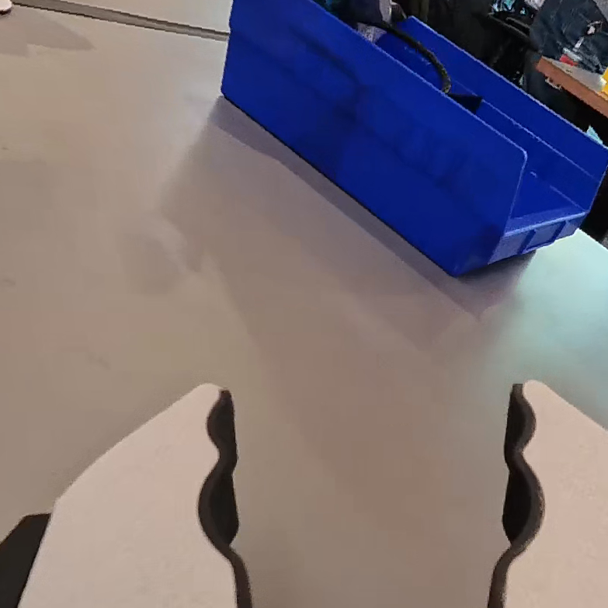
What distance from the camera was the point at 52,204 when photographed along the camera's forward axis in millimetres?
355

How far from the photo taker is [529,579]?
2.76 inches

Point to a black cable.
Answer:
(428, 56)

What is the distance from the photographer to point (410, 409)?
0.32 meters

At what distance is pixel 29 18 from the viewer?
1.832 feet

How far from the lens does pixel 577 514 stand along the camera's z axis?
0.08 metres

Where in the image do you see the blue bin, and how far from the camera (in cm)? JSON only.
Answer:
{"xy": [408, 140], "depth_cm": 47.3}

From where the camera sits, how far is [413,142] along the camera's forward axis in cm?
47.1
